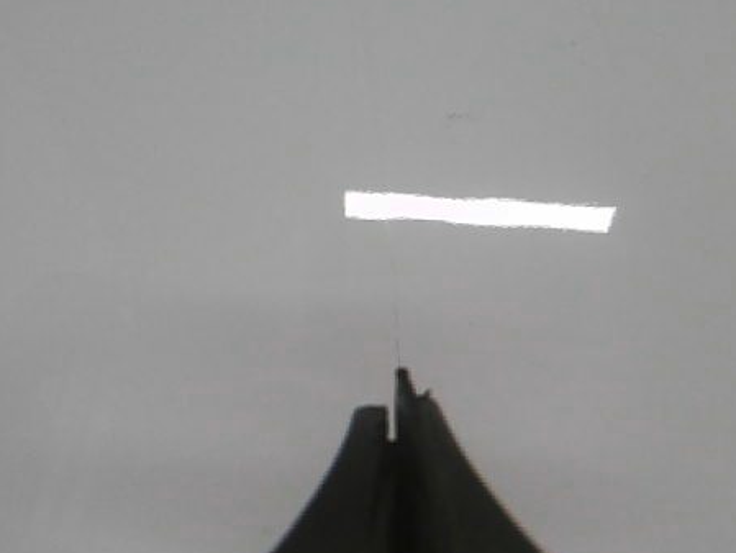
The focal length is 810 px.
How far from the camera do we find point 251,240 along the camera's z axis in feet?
1.06

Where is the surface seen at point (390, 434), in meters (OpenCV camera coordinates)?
(0.003, 0.023, 0.119)

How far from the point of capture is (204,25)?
322 mm

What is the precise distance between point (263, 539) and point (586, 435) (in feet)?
0.44

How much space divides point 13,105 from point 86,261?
2.73 inches

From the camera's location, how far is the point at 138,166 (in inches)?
12.79

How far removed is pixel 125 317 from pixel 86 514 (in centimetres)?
7.9

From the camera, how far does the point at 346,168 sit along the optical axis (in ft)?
1.05

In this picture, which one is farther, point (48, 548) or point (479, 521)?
point (48, 548)

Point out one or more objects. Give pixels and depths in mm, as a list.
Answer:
- whiteboard [192, 33]: 322 mm

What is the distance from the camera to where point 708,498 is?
1.030 feet

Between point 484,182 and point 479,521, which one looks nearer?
point 479,521

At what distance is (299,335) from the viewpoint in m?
0.32

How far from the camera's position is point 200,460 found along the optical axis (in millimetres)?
326

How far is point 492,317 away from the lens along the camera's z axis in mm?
317

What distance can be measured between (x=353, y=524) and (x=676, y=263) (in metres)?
0.26

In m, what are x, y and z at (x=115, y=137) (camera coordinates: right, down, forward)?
(-0.101, -0.056, 0.325)
